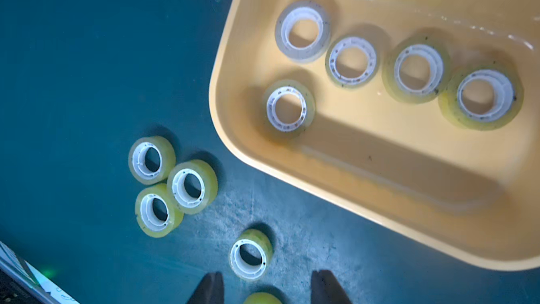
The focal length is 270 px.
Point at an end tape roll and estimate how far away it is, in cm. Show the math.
Location: (153, 225)
Edge pixels: (143, 189), (169, 233)
Size in pixels = sqrt((169 - 143)^2 + (233 - 189)^2) = 51 px
Physical size: about 5.0 cm
Distance = focal length * physical size / size in pixels = 270 * 5.0 / 51 = 26.5 cm
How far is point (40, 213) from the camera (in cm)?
34.3
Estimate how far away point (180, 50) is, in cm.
28.1
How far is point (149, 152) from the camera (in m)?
0.292
